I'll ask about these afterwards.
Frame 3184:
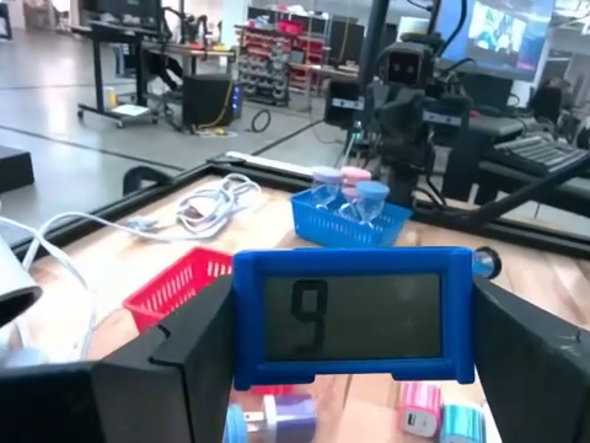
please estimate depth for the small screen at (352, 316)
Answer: The depth is 3.7 inches.
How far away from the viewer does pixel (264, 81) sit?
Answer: Depth: 195.6 inches.
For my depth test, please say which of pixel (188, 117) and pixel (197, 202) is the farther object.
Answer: Pixel (188, 117), by depth.
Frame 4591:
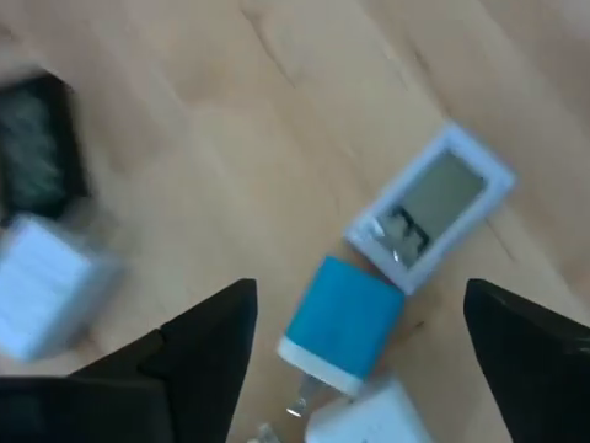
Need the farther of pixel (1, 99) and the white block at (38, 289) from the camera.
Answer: Pixel (1, 99), it's more distant.
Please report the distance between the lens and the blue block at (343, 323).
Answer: Estimated at 5.2 inches.
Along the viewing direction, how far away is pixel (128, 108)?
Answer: Looks like 7.5 inches.
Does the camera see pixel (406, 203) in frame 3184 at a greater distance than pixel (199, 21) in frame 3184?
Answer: No
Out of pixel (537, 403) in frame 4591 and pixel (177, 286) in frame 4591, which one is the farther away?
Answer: Pixel (177, 286) in frame 4591 is deeper.
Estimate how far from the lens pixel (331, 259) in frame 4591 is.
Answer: That's 5.6 inches.
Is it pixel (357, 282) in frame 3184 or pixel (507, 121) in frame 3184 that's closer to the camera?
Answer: Pixel (357, 282) in frame 3184, by the look of it.
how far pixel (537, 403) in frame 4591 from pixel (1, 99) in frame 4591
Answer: That's roughly 8.9 inches.
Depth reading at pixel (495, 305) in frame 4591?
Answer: 3.4 inches.
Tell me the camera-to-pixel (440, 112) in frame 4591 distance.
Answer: 6.6 inches, roughly.
